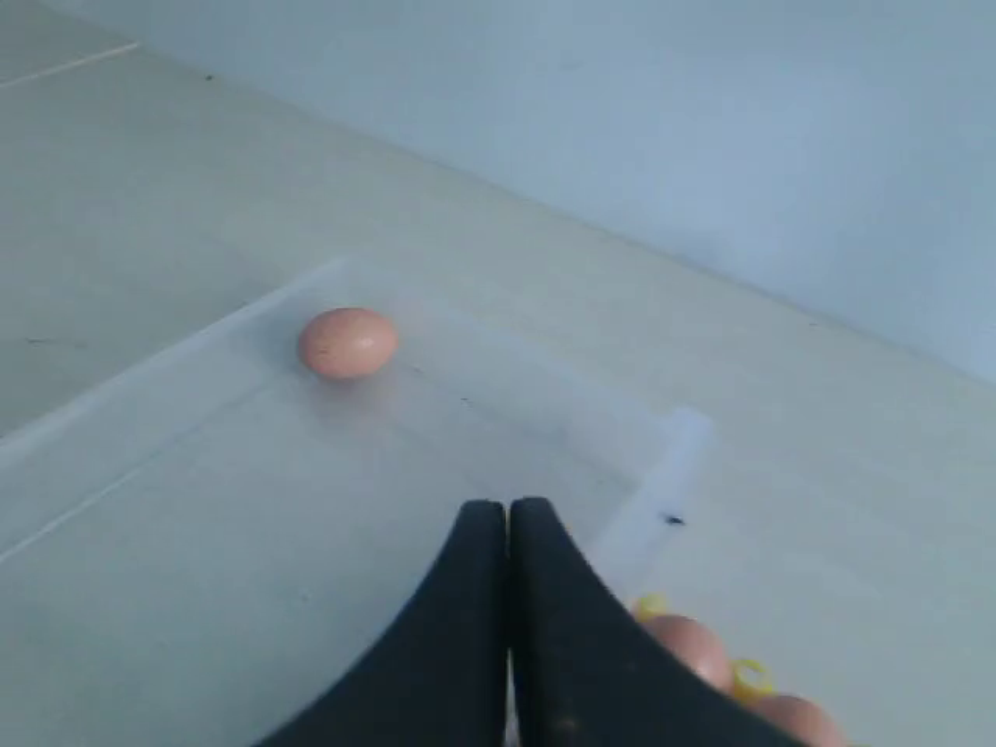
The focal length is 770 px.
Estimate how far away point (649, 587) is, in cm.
37.3
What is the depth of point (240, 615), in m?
0.35
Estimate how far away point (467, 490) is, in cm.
40.7
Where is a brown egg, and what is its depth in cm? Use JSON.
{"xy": [344, 343], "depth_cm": 43.3}
